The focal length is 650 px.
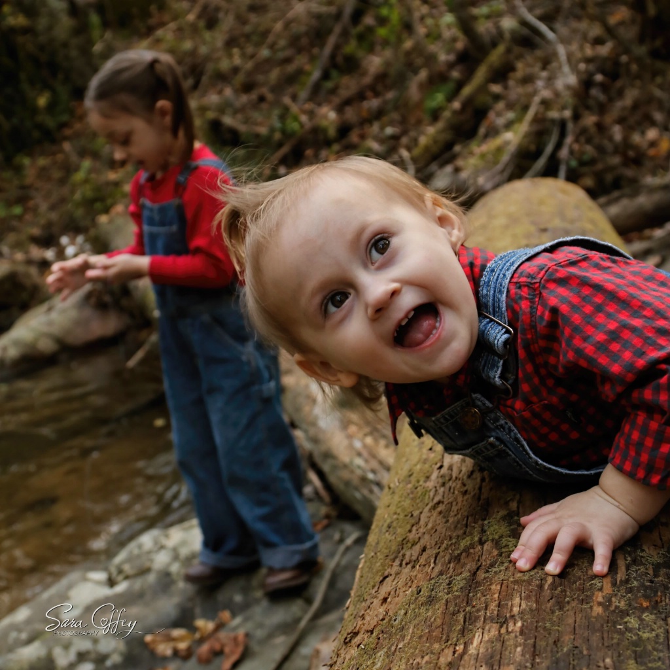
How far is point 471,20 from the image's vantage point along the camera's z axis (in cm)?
601

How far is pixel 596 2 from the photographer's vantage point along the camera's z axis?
5430 millimetres

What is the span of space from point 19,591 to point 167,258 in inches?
91.7

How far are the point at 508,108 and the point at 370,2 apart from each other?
3347mm

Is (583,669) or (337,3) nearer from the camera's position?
(583,669)

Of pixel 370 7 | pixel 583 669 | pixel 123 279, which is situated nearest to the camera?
pixel 583 669

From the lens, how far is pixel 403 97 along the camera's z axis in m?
6.59

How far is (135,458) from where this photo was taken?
4777 mm

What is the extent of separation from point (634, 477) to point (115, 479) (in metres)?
3.96

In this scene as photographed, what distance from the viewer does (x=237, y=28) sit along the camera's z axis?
8836 millimetres

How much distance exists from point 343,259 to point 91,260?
1593 mm

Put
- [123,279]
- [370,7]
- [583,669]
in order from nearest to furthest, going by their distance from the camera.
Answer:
[583,669], [123,279], [370,7]

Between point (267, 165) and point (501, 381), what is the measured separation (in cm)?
94

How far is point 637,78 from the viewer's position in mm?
5180

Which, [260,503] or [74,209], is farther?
[74,209]

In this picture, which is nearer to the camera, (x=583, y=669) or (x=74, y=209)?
(x=583, y=669)

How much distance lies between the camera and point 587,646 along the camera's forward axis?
102cm

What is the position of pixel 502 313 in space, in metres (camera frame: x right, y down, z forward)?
(0.38, -0.05, 1.46)

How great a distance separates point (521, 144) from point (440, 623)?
4.21 m

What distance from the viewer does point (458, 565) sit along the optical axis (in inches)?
54.3

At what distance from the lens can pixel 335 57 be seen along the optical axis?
7625 millimetres

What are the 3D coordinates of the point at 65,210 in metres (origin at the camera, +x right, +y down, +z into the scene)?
(-3.89, -1.80, 9.33)

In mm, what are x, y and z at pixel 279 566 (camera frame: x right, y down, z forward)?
(-246, 1031, 2879)
